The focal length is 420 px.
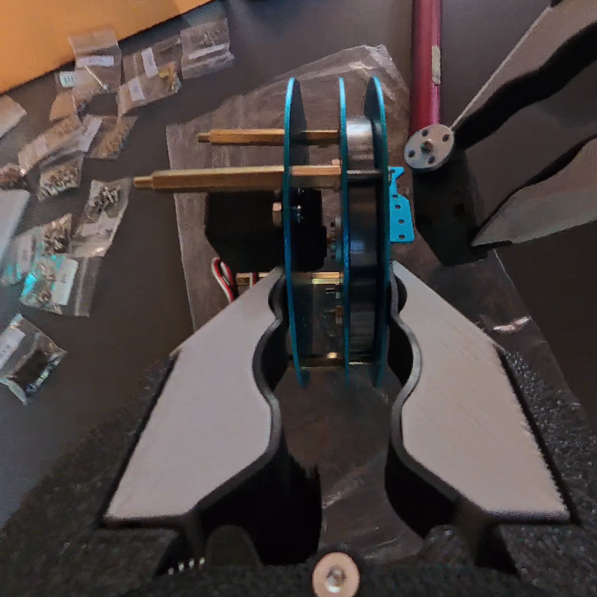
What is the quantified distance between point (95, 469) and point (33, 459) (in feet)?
0.774

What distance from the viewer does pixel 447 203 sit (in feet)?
0.501

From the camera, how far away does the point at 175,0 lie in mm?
374

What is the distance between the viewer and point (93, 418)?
0.260m

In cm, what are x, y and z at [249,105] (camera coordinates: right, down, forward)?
(-3.2, -14.1, 31.6)

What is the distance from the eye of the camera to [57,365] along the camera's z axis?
0.284 meters

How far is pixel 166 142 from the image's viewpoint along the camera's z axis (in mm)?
331

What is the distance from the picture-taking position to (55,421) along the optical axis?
26.9 cm

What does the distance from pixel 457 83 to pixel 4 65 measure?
39.8cm

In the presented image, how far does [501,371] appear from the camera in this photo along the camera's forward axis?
84mm

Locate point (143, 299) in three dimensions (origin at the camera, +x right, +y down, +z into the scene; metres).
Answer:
(-0.096, 0.001, 0.281)

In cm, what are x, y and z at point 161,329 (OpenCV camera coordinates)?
(-8.1, 2.0, 26.8)

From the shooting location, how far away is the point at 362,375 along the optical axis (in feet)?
0.697

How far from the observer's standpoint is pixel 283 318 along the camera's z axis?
0.407 feet
